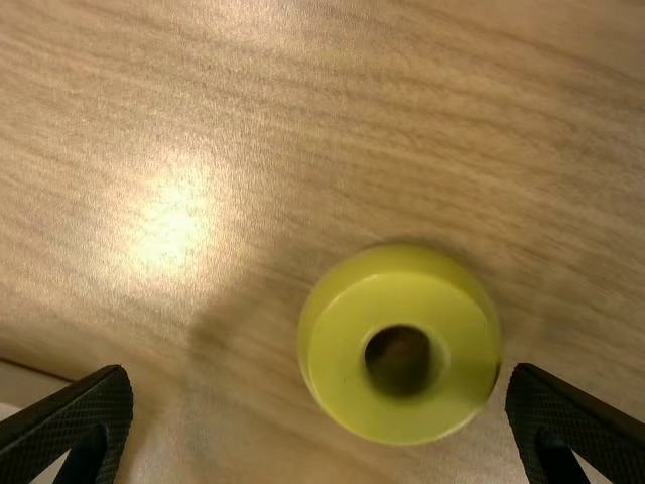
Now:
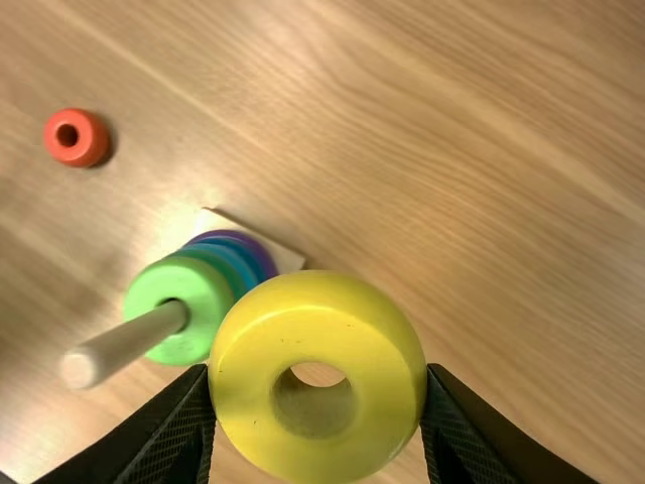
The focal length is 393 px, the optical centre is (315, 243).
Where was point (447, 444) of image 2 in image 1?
on the gripper
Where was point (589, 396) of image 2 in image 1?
out of view
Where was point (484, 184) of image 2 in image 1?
[536, 110]
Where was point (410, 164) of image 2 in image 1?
[308, 101]
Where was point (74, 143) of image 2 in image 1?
out of view
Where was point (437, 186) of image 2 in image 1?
[398, 145]
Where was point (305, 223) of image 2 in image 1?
[88, 308]
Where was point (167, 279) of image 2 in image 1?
out of view
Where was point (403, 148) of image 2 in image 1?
[278, 58]
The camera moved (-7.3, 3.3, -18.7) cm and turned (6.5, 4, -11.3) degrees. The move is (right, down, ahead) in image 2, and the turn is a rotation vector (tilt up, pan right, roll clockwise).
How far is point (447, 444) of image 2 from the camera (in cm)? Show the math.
Same point in image 1: it moves with the camera, so can't triangulate
Depth ≈ 7.7 cm
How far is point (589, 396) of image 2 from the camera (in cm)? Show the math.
Same point in image 1: out of view, so can't triangulate
Depth ≈ 29.2 cm
